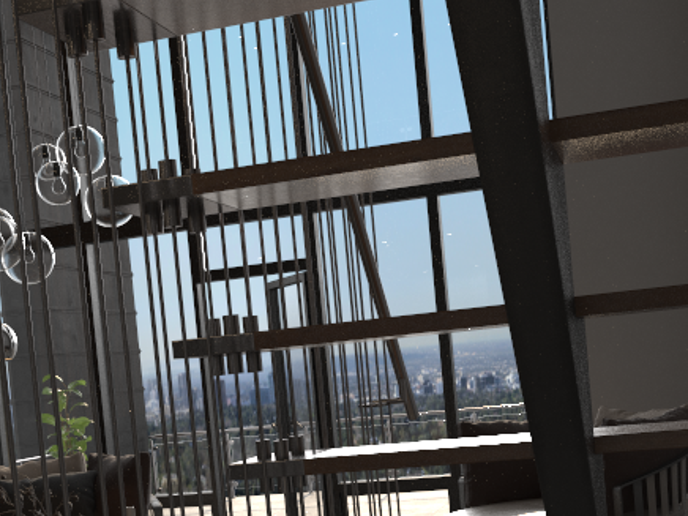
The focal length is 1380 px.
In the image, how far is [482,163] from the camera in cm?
171

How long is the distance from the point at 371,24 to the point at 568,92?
4.83 ft

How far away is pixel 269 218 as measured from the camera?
9.86 meters

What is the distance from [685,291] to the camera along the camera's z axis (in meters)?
2.05

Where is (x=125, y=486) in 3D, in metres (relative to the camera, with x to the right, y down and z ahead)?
(-1.28, 1.34, 8.01)

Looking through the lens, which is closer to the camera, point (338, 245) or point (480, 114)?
point (480, 114)

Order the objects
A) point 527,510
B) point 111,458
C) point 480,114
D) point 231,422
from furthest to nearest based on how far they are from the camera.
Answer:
1. point 231,422
2. point 111,458
3. point 527,510
4. point 480,114

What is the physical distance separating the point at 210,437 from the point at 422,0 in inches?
130

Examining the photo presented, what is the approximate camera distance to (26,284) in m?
1.62

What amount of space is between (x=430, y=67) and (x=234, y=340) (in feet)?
25.3

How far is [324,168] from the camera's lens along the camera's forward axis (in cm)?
193

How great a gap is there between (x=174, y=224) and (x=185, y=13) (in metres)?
0.31

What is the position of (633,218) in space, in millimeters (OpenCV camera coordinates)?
(1807, -223, 9125)

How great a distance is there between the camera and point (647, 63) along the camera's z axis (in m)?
9.17

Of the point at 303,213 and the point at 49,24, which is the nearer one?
the point at 49,24

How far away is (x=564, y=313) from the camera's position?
187 cm

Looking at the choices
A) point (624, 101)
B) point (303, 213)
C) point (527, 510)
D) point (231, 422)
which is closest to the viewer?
point (303, 213)

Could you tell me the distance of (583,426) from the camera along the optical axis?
2.03m

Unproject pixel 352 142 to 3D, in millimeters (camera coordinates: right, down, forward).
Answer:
(46, -777, 9821)

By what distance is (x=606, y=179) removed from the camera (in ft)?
30.1

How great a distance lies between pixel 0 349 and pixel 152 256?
872cm

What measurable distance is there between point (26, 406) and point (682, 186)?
488cm

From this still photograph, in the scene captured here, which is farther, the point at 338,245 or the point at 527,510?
the point at 338,245
